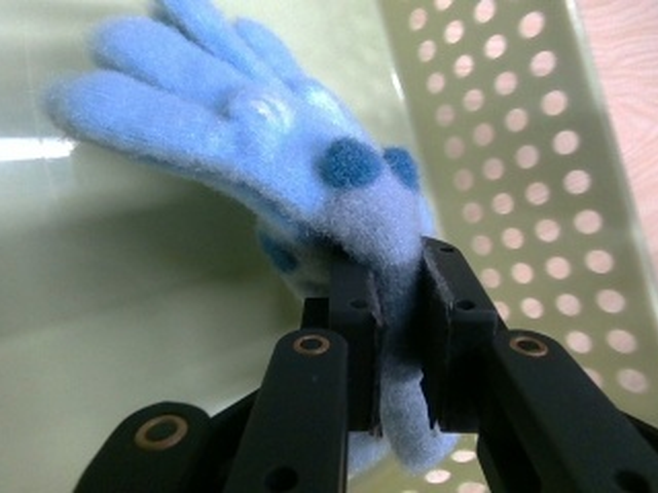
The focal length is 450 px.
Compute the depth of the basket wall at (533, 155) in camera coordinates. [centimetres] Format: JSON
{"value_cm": 16.8}
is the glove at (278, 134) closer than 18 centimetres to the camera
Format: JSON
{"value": true}
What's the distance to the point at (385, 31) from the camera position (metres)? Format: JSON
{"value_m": 0.212}
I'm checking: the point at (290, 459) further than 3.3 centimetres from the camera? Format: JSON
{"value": true}
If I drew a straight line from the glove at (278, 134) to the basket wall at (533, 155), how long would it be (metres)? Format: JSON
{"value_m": 0.122}
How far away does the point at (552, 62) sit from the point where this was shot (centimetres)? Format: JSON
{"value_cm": 15.6}
